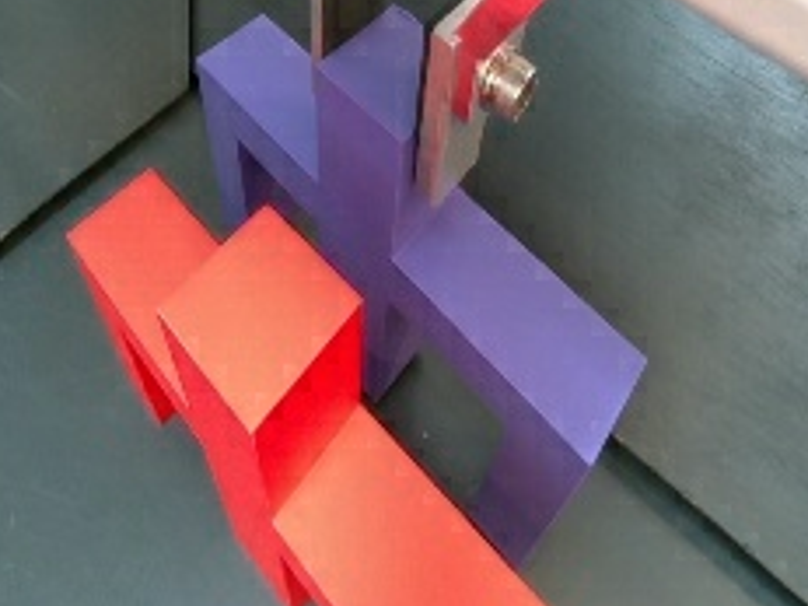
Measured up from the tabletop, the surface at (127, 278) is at 3 inches.
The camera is 8 inches above the tabletop.
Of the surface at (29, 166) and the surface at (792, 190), the surface at (792, 190) is higher.
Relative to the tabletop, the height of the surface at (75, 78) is 1 inch.
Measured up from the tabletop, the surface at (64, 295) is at 0 inches.
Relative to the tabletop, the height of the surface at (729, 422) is 1 inch.
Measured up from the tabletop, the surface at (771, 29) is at 6 inches.
